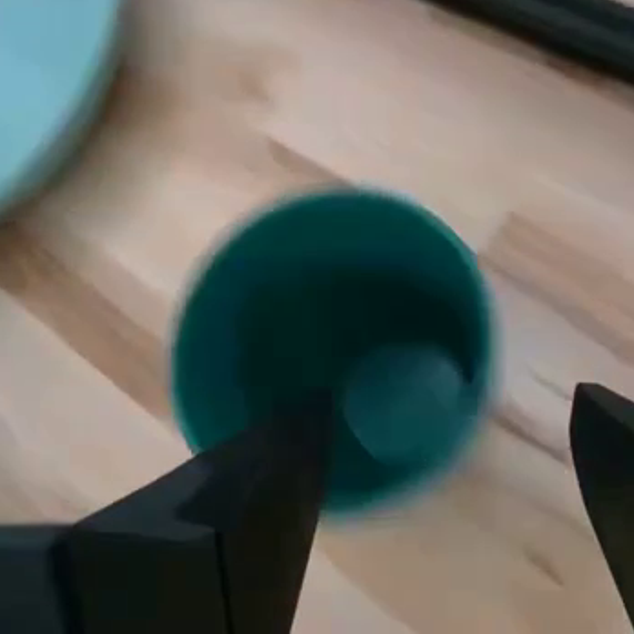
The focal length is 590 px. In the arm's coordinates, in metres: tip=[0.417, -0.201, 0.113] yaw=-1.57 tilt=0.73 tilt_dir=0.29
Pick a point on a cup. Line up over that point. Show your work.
Cup: pixel (337, 350)
Spot straight below the gripper: (505, 462)
Error right in the image ≈ -0.057 m
Error up in the image ≈ 0.040 m
Image right, in the arm's axes = (cos(yaw), sin(yaw)) = (cos(-1.57), sin(-1.57)) = (0.001, -1.000)
Image up, in the arm's axes = (-sin(yaw), cos(yaw)) = (1.000, 0.001)
Move = error right × image right + error up × image up = -0.057 × (0.001, -1.000) + 0.040 × (1.000, 0.001) = (0.040, 0.057) m
Goal = tip + move = (0.417, -0.201) + (0.040, 0.057) = (0.457, -0.144) m
Length of the move = √(0.040² + 0.057²) = 0.070 m
Lined up already (within 0.02 m)? 0.070 ≥ 0.02, so no
